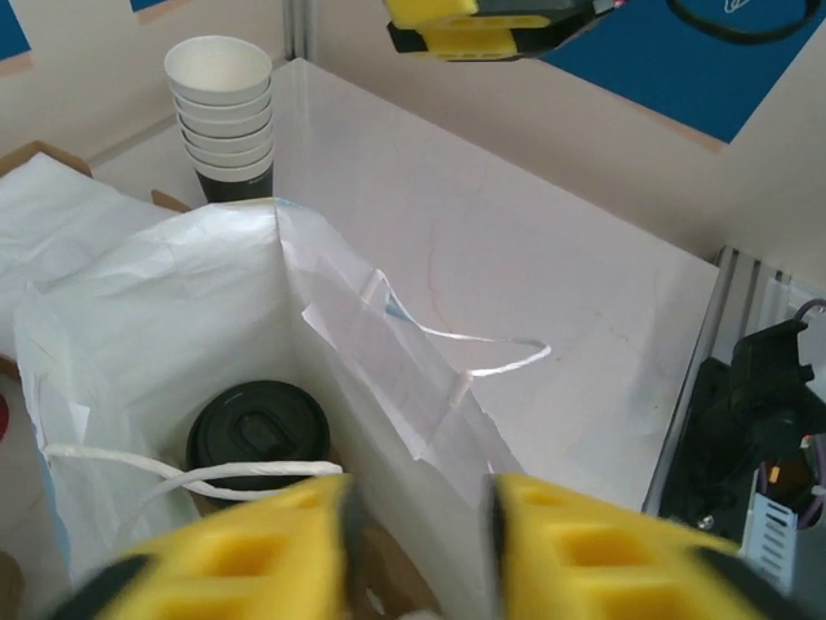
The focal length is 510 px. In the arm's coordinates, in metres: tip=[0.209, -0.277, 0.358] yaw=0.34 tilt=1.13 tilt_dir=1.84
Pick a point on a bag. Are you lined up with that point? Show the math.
Bag: pixel (220, 297)
Spot straight below the gripper: below the picture
Gap right in the picture ≈ -0.091 m
Gap up in the picture ≈ 0.146 m
Picture right, in the arm's axes = (cos(yaw), sin(yaw)) = (cos(0.34), sin(0.34)) = (0.943, 0.333)
Picture up, in the arm's axes = (-sin(yaw), cos(yaw)) = (-0.333, 0.943)
Move = gap right × picture right + gap up × picture up = -0.091 × (0.943, 0.333) + 0.146 × (-0.333, 0.943) = (-0.134, 0.107) m
Target = tip + move = (0.209, -0.277) + (-0.134, 0.107) = (0.075, -0.170) m
Distance to move = √((-0.134)² + 0.107²) = 0.171 m
Lined up (within 0.02 m)? 0.171 ≥ 0.02, so no
